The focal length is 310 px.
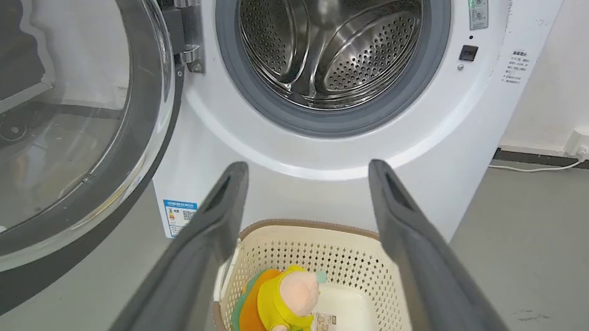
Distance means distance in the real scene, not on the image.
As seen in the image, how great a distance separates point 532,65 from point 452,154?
0.567ft

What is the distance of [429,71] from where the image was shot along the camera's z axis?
442mm

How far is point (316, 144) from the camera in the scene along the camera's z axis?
53.1 centimetres

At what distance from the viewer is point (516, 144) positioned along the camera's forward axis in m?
1.04

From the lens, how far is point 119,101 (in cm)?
34.8

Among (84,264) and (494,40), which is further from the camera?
(84,264)

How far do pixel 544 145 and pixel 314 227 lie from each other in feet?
3.33

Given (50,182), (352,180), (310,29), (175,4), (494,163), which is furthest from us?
(494,163)

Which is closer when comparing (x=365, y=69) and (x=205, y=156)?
(x=205, y=156)

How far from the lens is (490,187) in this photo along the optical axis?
0.95 m

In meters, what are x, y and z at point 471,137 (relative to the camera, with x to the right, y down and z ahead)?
(0.287, -0.045, 0.472)

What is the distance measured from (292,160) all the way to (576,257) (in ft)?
2.59

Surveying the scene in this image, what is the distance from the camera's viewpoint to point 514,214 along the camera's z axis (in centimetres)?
85.0

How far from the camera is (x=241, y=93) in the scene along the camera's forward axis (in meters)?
0.49

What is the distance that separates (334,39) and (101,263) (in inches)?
29.60

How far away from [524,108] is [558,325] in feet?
2.28

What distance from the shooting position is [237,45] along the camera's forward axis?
45.2 cm

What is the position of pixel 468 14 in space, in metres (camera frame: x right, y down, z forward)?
(0.240, -0.209, 0.390)

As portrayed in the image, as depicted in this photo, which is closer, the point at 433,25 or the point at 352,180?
the point at 433,25

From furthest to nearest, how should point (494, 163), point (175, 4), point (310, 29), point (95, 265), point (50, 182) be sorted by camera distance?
point (494, 163)
point (310, 29)
point (95, 265)
point (175, 4)
point (50, 182)

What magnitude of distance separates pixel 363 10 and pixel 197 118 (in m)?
0.51

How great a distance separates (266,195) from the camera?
22.89 inches

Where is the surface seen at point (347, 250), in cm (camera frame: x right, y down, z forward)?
(10.0, 16.4, 58.7)
